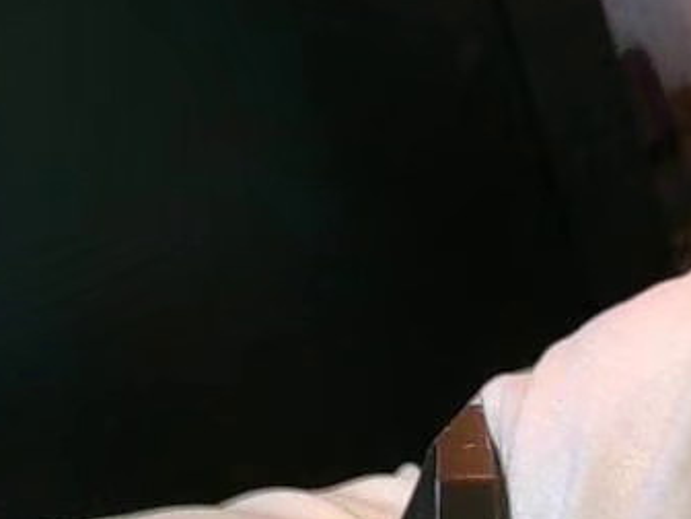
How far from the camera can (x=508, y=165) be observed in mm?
888

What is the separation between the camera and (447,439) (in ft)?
0.31

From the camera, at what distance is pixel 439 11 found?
2.886 feet

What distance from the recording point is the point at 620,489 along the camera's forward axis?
0.220ft

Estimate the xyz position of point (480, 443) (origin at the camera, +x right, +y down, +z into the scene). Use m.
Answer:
(0.015, 0.021, 0.093)

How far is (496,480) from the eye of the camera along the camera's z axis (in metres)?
0.08

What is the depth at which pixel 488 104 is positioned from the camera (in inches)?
34.84

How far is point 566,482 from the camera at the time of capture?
75mm

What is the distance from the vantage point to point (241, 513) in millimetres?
108

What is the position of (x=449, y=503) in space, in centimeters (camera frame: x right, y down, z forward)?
(1.0, 2.4, 8.0)

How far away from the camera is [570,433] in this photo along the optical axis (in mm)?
80
